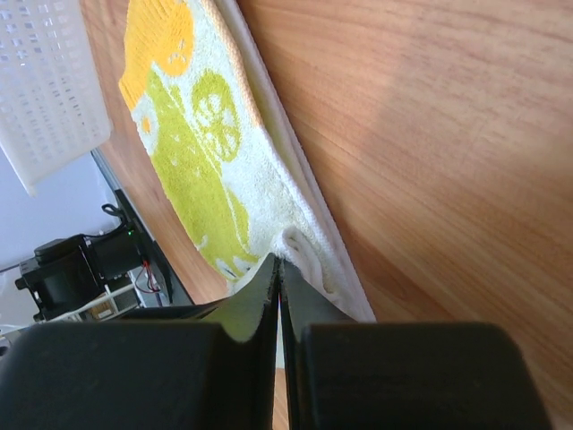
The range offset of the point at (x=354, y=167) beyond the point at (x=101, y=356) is 2.9 inches.
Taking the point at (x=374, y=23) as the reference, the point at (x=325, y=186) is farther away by 1.5 inches.
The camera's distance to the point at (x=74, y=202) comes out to 29.4 inches.
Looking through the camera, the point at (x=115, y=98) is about 13.6 inches away.
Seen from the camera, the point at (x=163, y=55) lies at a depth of 6.3 inches.
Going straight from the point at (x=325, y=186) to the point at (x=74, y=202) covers 30.7 inches.
